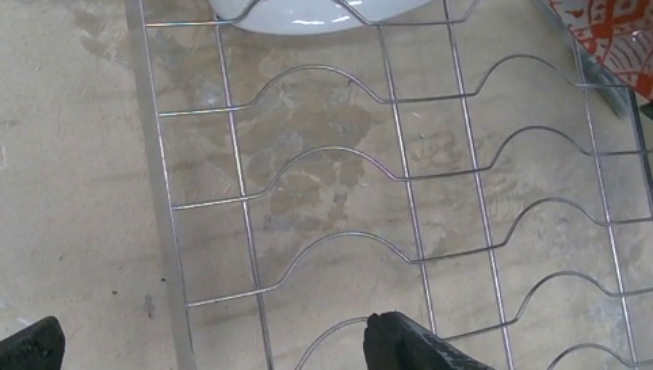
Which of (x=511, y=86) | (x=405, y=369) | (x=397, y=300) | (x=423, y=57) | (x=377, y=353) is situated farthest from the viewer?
(x=511, y=86)

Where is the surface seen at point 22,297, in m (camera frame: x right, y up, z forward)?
(-0.131, -0.048, 0.234)

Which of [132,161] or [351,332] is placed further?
[351,332]

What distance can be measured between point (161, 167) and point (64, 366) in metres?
0.100

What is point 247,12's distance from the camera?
258 mm

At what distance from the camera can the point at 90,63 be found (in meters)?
0.266

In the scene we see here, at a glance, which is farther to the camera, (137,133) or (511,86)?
(511,86)

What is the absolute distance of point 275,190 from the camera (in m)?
0.299

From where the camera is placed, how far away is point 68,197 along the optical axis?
0.822 ft

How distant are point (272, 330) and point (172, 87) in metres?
0.129

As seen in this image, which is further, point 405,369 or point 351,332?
point 351,332

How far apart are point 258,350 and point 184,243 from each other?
6.4cm

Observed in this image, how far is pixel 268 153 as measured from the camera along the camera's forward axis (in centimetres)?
30.1

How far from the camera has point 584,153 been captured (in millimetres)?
405

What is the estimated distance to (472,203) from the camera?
1.167ft

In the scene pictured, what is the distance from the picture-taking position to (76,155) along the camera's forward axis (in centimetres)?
25.6

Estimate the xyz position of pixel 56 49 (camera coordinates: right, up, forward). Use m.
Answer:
(-0.125, 0.063, 0.260)

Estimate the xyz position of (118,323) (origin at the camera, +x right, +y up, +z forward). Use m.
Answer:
(-0.094, -0.062, 0.251)

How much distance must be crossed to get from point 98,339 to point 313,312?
0.108m

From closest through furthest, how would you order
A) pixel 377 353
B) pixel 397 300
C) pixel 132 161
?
pixel 377 353 < pixel 132 161 < pixel 397 300

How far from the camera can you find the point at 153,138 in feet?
0.893

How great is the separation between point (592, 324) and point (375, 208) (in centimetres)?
17.0

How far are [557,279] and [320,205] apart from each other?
0.168 m
